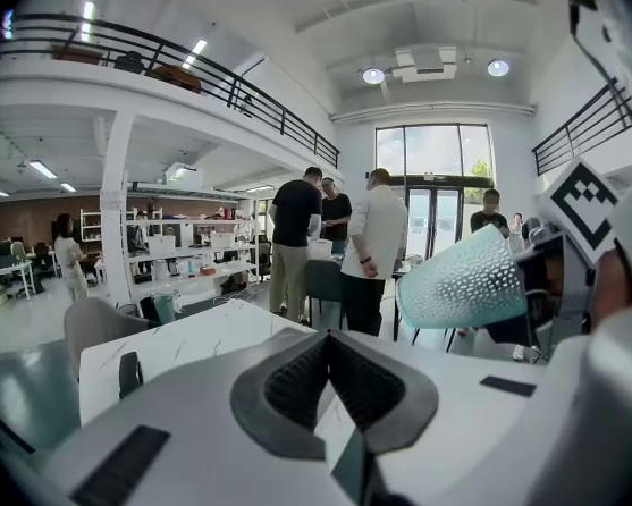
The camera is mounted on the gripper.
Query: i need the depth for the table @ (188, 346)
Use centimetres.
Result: I'd estimate 44.2 cm.
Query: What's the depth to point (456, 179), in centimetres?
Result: About 377.0 cm from the camera.
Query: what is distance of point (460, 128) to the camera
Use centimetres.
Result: The camera is 339.3 cm from point (460, 128).
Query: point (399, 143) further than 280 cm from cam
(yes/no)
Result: yes
